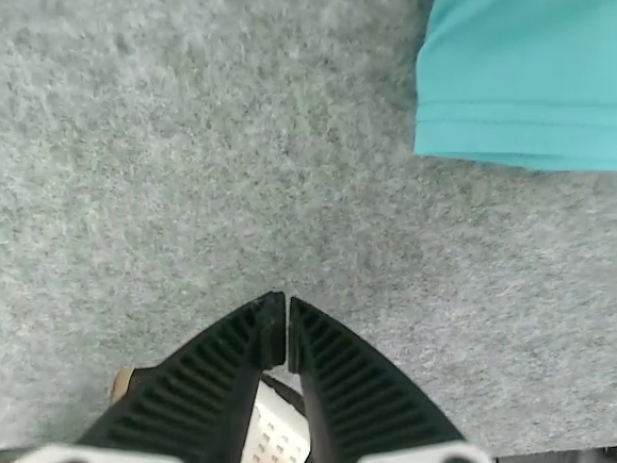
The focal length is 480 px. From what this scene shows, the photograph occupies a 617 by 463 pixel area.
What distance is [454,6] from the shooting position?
156 millimetres

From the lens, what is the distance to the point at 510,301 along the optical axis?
0.230 m

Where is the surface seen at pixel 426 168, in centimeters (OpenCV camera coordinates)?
(5.0, -2.6, 20.1)

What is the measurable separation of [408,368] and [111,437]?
0.194 m

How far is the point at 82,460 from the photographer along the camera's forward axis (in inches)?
2.88

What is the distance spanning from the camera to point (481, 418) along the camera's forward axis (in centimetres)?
26.5

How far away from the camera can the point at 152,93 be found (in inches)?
7.57

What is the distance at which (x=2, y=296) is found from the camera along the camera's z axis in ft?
0.803

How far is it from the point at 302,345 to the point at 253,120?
11.0 cm

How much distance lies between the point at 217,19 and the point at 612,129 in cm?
14.3

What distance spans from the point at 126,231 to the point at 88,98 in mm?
60

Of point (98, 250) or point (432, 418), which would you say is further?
point (98, 250)

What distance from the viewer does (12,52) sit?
188 mm

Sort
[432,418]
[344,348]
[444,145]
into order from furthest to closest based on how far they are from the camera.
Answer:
[444,145] > [344,348] > [432,418]

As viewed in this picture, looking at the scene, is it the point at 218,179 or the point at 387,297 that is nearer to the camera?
the point at 218,179

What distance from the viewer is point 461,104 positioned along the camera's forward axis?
0.537 feet

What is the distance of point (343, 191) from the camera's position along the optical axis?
208mm

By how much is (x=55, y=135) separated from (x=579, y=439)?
0.310 meters

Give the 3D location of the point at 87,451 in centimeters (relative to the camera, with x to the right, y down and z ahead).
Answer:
(-3.4, 3.4, 7.5)

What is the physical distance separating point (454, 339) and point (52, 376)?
0.712 ft

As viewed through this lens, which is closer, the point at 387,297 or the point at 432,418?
the point at 432,418

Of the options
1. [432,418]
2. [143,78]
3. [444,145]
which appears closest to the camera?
[432,418]

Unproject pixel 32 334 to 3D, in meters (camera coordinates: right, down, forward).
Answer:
(-0.144, 0.054, 0.255)
